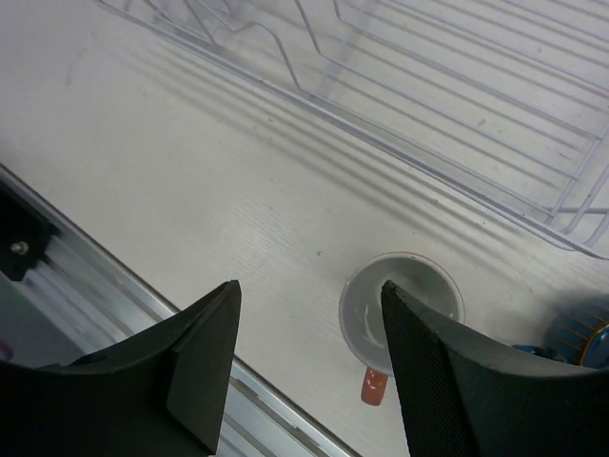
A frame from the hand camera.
deeper object, the table at (190, 171) vs the small pale cup at (427, 283): the table
less depth (point (448, 357) vs point (302, 268)): point (448, 357)
line length the small pale cup at (427, 283) to the table at (190, 171): 232 millimetres
point (302, 268) to point (333, 291) straight line: 32 millimetres
point (333, 291) z distance from camera: 302 millimetres
distant one of point (472, 318), point (358, 297): point (472, 318)
estimated depth of point (497, 32): 281 millimetres
real distance point (497, 32) to point (472, 318): 217 millimetres
